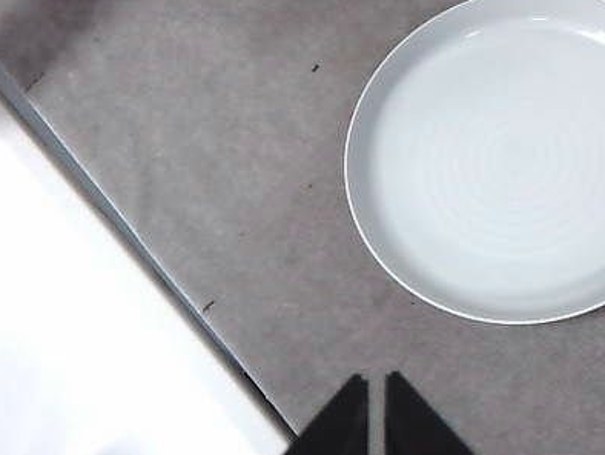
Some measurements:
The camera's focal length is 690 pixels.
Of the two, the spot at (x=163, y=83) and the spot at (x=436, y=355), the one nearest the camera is the spot at (x=436, y=355).
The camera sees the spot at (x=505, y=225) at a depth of 35.6 cm.
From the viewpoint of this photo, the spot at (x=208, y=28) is 47.2 cm away.
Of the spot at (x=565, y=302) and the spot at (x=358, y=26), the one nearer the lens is the spot at (x=565, y=302).
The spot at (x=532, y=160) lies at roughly 36.0 cm from the camera.
